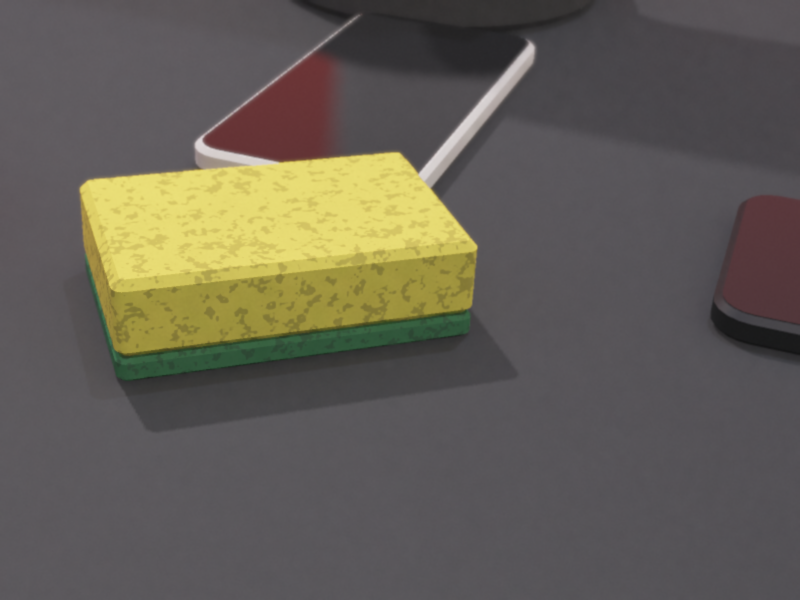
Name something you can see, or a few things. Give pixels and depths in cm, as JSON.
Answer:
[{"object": "phone", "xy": [375, 97], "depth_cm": 43.2}]

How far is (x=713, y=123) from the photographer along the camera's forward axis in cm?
45.1

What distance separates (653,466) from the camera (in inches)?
11.04

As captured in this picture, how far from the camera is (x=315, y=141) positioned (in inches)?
15.69

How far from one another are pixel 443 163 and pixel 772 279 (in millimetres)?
108

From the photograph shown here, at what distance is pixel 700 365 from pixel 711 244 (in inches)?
2.59

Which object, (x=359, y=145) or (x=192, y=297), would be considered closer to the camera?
(x=192, y=297)

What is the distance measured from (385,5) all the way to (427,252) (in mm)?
229

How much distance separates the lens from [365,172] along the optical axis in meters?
0.340

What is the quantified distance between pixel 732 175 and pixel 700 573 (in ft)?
0.629

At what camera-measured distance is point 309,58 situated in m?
0.460

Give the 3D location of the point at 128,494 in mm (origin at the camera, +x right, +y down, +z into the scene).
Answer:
(-54, 39, 263)

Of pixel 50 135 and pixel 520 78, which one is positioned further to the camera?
pixel 520 78

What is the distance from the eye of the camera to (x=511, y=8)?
515 mm

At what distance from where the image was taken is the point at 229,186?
1.077ft

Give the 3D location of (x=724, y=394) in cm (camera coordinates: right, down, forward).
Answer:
(7.5, 2.2, 30.6)

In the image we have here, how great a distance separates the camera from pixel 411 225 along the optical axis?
31.5cm

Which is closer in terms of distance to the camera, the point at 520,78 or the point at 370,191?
the point at 370,191
